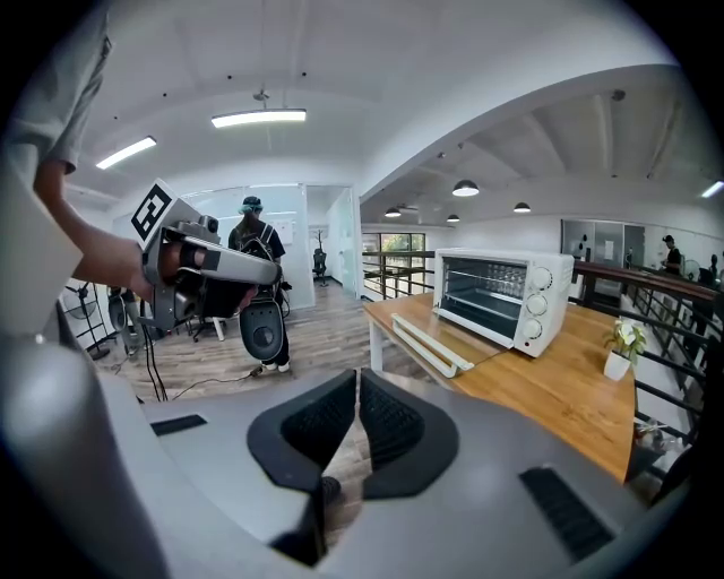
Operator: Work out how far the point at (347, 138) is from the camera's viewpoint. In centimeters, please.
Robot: It's 297.1 centimeters away.
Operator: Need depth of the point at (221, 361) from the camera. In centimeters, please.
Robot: It's roughly 153.6 centimeters from the lens.
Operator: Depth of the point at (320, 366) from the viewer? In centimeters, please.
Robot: It's 153.5 centimeters away.
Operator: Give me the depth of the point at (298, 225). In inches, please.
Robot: About 121.9 inches from the camera.
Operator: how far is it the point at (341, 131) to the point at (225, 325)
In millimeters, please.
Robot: Looks like 4288 millimeters.
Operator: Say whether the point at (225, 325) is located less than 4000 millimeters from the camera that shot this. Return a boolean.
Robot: True
